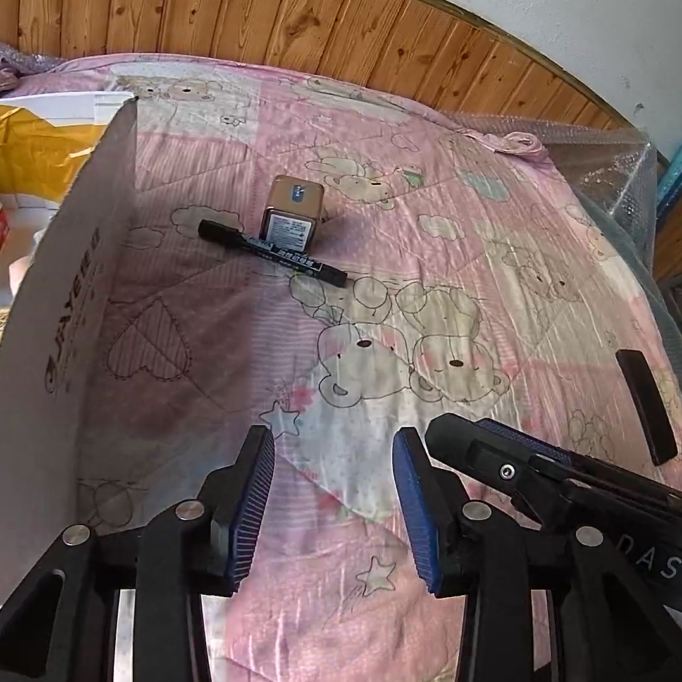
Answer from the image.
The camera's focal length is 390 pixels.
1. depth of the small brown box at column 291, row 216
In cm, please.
approximately 30.4 centimeters
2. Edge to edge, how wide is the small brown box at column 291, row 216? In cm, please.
approximately 4.5 centimeters
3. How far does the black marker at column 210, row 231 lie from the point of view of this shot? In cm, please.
approximately 31.2 centimeters
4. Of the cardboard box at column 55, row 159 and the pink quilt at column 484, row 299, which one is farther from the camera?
the pink quilt
